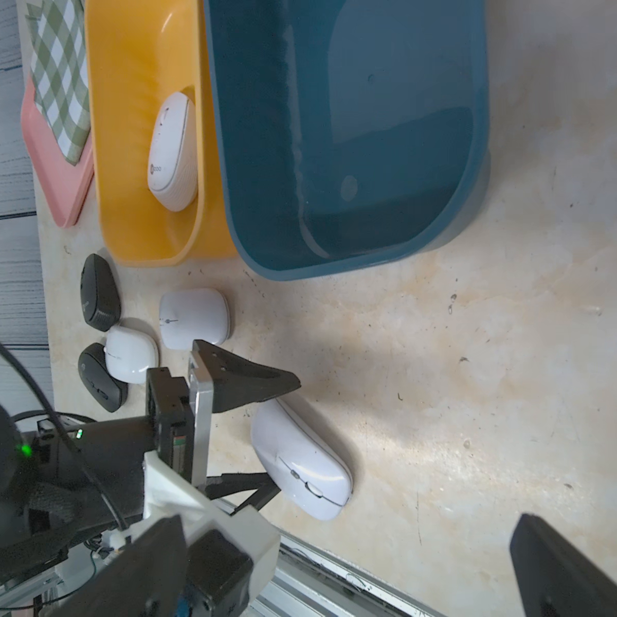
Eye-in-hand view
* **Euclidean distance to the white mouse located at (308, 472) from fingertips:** 192 mm
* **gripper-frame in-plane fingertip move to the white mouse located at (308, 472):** left: 36 mm, then down: 132 mm
